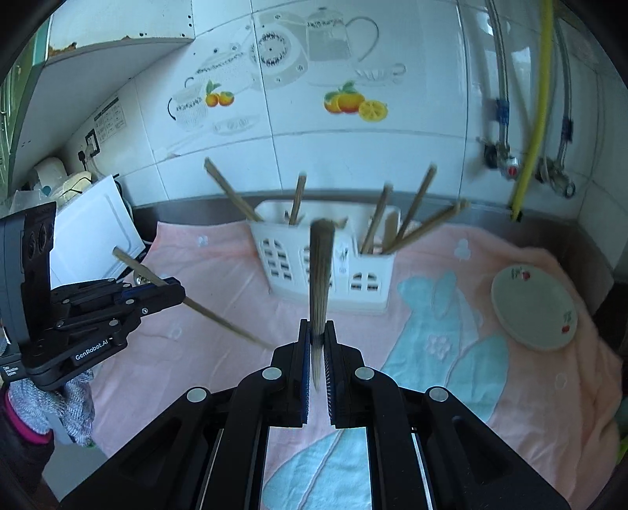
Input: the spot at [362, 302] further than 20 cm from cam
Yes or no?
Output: yes
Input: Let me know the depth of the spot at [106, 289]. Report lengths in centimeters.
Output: approximately 13.3 cm
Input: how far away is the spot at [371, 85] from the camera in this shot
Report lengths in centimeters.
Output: approximately 28.1 cm
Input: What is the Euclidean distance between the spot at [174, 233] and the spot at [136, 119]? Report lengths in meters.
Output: approximately 0.319 m
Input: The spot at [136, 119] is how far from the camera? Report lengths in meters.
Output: approximately 0.382 m
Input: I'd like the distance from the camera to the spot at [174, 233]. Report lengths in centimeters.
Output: approximately 53.9 cm
